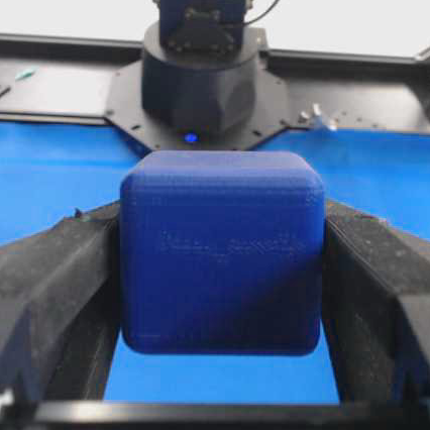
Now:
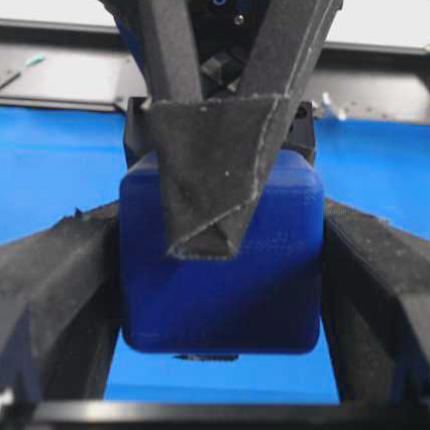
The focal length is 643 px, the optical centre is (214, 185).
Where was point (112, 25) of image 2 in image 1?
[102, 38]
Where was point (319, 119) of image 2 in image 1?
[310, 130]
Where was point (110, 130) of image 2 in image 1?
[101, 144]
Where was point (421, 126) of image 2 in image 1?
[412, 136]
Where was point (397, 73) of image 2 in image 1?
[387, 82]
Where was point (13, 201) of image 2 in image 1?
[4, 217]
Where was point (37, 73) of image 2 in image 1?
[28, 87]
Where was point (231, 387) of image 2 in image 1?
[226, 402]
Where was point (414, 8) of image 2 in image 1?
[403, 17]
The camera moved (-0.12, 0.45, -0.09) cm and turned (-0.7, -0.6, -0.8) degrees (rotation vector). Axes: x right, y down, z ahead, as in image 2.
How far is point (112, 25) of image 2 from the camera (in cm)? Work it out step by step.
In image 1: (102, 38)
Lens distortion: small
With the camera's turn undone = (102, 38) rotated by (0.7, 0.6, 0.8) degrees = (111, 28)
Shift in y = 28 - 25 = 3 px, too small to triangulate
Depth by eye ≈ 81.0 cm
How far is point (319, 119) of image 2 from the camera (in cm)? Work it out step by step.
In image 1: (310, 130)
Lens distortion: small
With the camera's turn undone = (310, 130) rotated by (0.7, 0.6, 0.8) degrees = (318, 123)
Shift in y = 123 - 119 = 4 px, too small to triangulate
Depth by eye ≈ 68.4 cm
